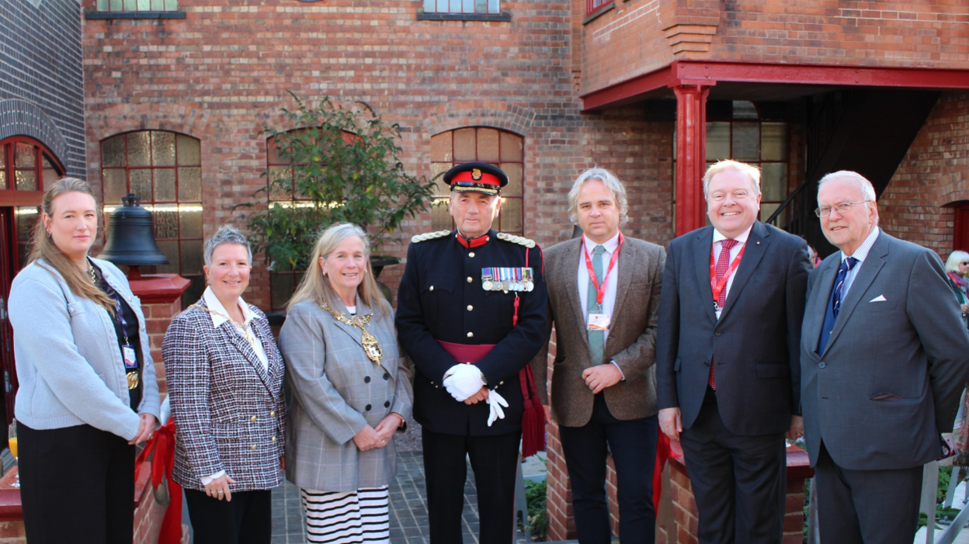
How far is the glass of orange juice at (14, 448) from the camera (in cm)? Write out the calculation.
Opposite edges: (13, 418), (16, 487)
Real span: about 28.7 cm
Span in the image = sqrt((16 - 13)^2 + (487 - 418)^2) = 69 px
Focal length: about 780 px
Distance from the camera = focal length * real span / span in the image = 780 * 28.7 / 69 = 324.4 cm
